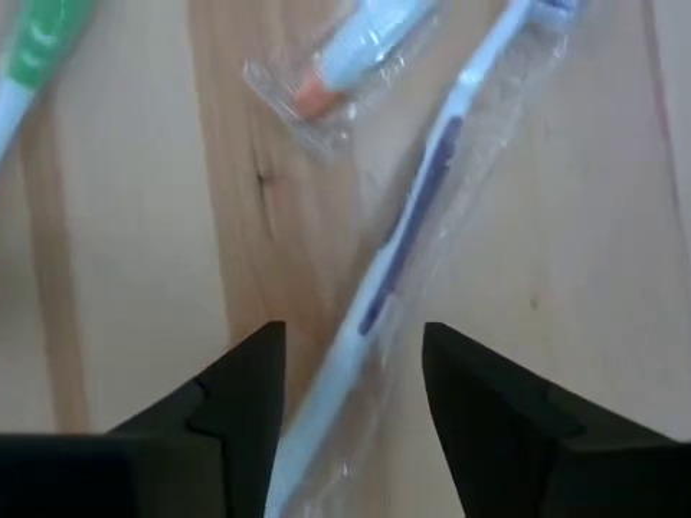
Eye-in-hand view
please estimate depth for the spot at pixel (153, 410)
Report lengths in meters. No need to be exact.
=> about 0.06 m
Tell me how far into the scene the spot at pixel (91, 242) sits, measured from the camera. Report lengths in meters. No need to be exact.
=> about 0.11 m
Distance of the white toothbrush near (349, 343) from the lens in meters? No need to be exact.
=> about 0.11 m
please estimate depth for the spot at pixel (111, 100)
Report lengths in meters. No need to be exact.
=> about 0.11 m
